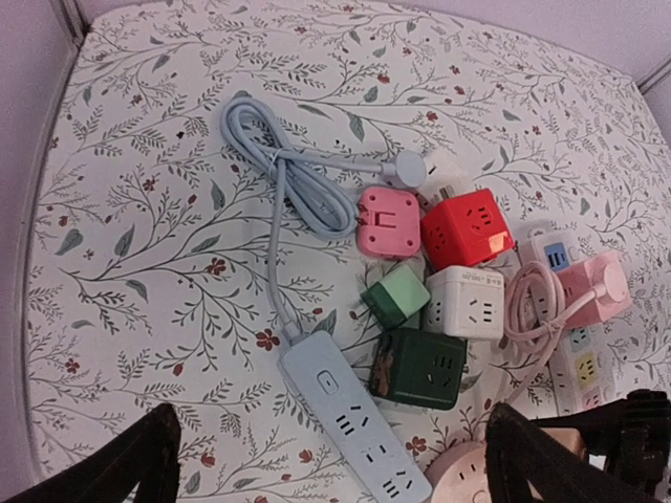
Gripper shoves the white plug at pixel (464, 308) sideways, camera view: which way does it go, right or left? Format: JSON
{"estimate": "right"}

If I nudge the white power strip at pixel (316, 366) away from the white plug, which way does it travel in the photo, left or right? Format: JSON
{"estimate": "left"}

